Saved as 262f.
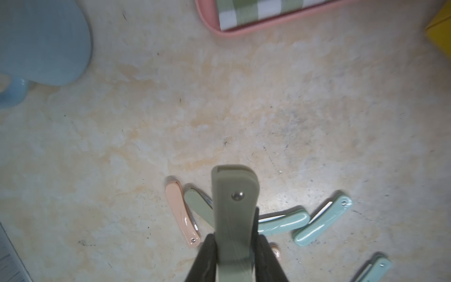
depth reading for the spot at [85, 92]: 8 in
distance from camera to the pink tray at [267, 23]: 7 in
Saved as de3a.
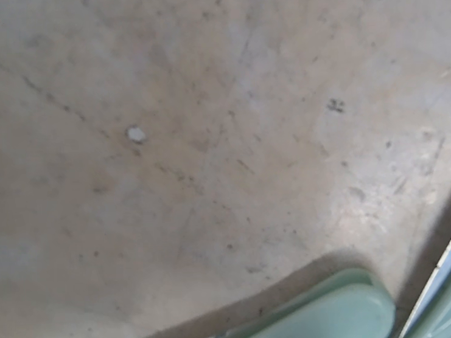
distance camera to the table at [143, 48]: 3 in
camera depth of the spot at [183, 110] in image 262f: 8 in
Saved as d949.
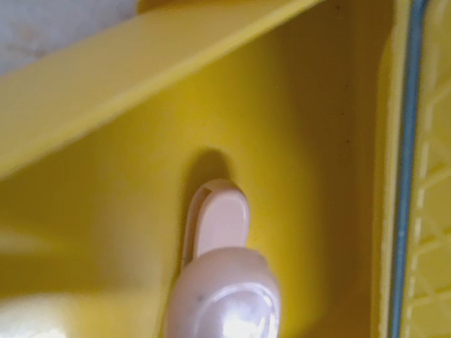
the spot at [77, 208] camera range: 4 in
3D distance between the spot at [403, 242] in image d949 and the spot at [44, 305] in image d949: 4 in
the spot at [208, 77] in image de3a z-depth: 3 in
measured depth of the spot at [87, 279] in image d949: 4 in
